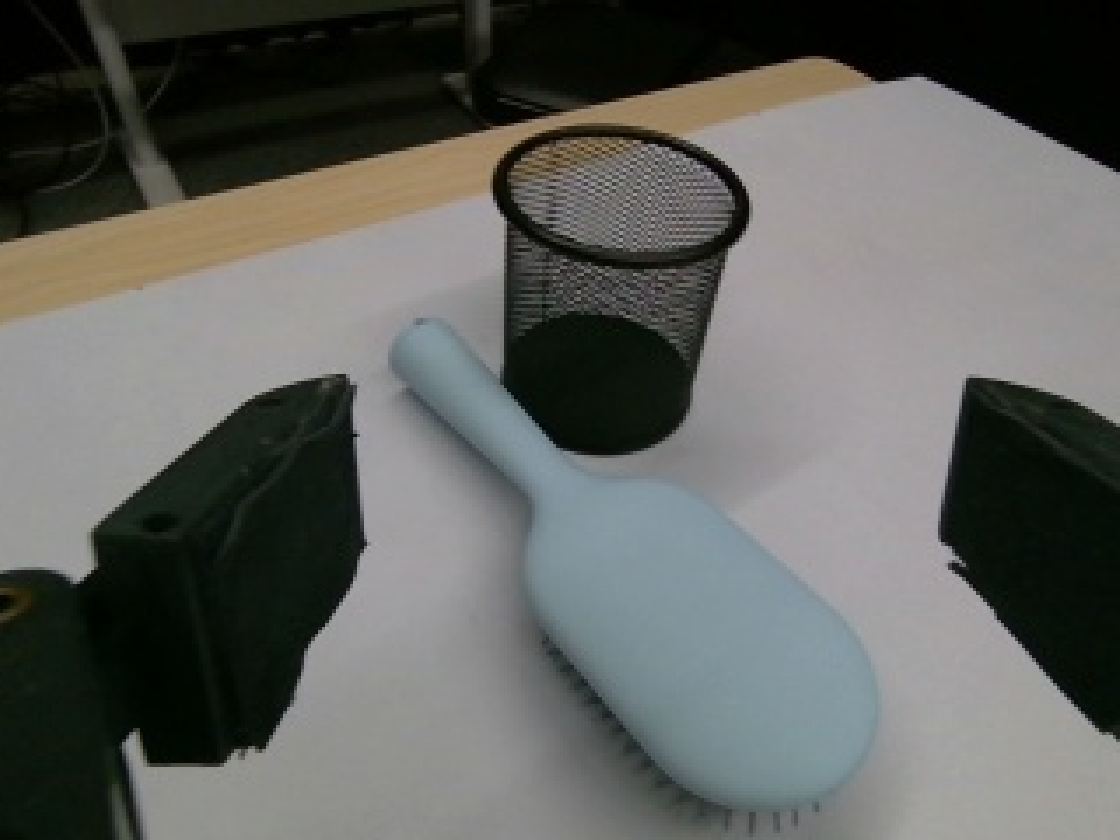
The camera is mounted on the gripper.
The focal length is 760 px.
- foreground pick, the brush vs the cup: the brush
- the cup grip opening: 7.5cm
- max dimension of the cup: 12.8cm
